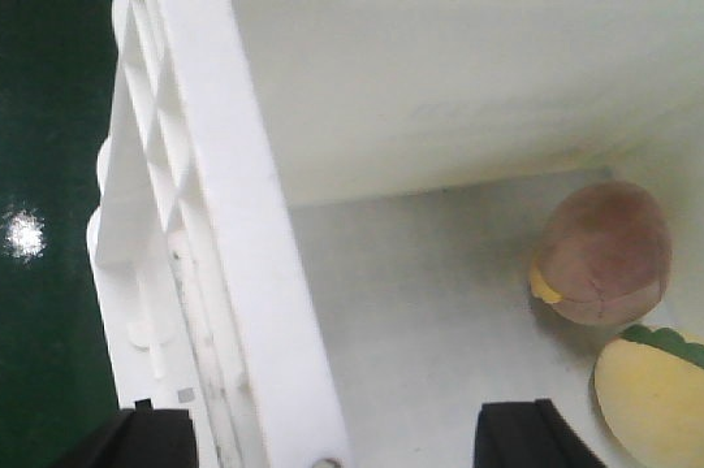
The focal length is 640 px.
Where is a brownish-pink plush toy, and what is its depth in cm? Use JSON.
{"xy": [604, 248], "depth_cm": 35.4}
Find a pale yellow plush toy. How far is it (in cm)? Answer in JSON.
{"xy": [668, 408], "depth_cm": 34.4}
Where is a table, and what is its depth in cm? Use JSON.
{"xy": [3, 285], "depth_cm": 35.4}
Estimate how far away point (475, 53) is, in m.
0.254
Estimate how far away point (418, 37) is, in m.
0.221
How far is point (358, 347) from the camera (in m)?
0.360
